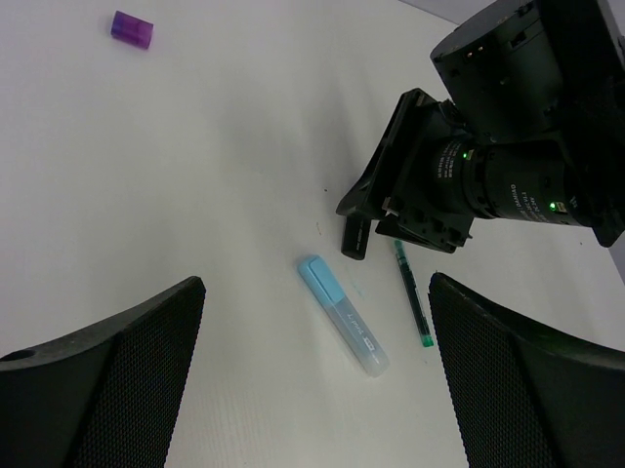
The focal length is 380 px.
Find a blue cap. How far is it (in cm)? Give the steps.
Location: (315, 272)
Endpoints: (306, 258), (336, 304)
Apparent span = sqrt((336 - 306)^2 + (304 - 258)^2) = 55 px
Actual span ≈ 4.7 cm
Depth = focal length * actual span / apparent span = 380 * 4.7 / 55 = 32.5 cm
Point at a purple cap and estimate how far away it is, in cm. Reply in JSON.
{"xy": [131, 29], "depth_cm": 33.2}
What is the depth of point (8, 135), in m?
0.265
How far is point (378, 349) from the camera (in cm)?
33.6
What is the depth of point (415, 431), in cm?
33.8
